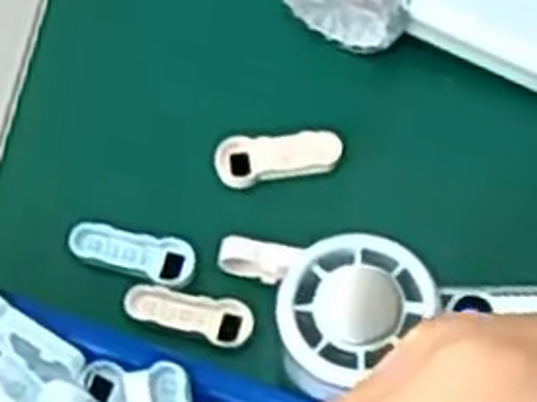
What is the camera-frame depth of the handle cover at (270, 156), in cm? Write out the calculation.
Edge pixels: (212, 164), (343, 154)
Real size parallel to the image plane ≈ 5.4 cm
Size in pixels = sqrt((343 - 212)^2 + (164 - 154)^2) = 131 px
Focal length ≈ 1400 px
Depth = focal length * real size / size in pixels = 1400 * 5.4 / 131 = 57.7 cm
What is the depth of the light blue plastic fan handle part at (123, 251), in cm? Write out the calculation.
Edge pixels: (66, 241), (196, 267)
Real size parallel to the image plane ≈ 5.3 cm
Size in pixels = sqrt((196 - 66)^2 + (267 - 241)^2) = 133 px
Depth = focal length * real size / size in pixels = 1400 * 5.3 / 133 = 55.8 cm
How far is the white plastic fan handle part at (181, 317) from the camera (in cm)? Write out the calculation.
Edge pixels: (123, 307), (254, 328)
Real size parallel to the image plane ≈ 5.2 cm
Size in pixels = sqrt((254 - 123)^2 + (328 - 307)^2) = 133 px
Depth = focal length * real size / size in pixels = 1400 * 5.2 / 133 = 54.7 cm
